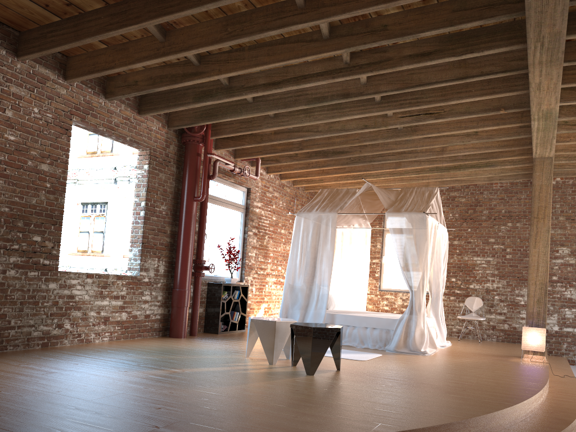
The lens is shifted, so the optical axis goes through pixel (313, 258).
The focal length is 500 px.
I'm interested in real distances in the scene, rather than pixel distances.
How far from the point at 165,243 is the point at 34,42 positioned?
10.2ft

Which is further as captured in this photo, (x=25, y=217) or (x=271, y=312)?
(x=271, y=312)

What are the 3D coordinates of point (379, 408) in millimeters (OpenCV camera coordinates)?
(521, 1148, 3805)

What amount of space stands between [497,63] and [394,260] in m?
6.27

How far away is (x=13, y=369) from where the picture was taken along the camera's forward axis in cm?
438

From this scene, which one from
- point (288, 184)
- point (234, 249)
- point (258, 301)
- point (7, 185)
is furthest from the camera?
point (288, 184)

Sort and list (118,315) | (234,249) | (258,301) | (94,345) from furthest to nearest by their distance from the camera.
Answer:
(258,301) > (234,249) > (118,315) > (94,345)

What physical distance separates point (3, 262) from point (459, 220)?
334 inches

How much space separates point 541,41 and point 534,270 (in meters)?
4.19

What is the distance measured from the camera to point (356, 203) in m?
9.14

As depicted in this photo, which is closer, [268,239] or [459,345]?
[459,345]

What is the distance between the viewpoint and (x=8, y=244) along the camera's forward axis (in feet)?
17.2

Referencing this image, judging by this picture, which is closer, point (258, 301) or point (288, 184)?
point (258, 301)

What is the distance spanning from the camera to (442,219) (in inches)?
349

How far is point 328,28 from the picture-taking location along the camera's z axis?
487cm

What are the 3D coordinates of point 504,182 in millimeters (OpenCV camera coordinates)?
(4005, -1600, 10391)

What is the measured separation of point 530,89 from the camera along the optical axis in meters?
5.24

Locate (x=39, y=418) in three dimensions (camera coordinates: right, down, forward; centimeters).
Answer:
(-165, 96, 300)

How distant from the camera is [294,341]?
5522 millimetres

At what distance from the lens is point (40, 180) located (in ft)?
18.2

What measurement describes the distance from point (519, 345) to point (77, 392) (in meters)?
8.51

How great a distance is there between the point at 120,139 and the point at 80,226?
17.7 meters

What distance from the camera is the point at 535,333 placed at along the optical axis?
7.21m
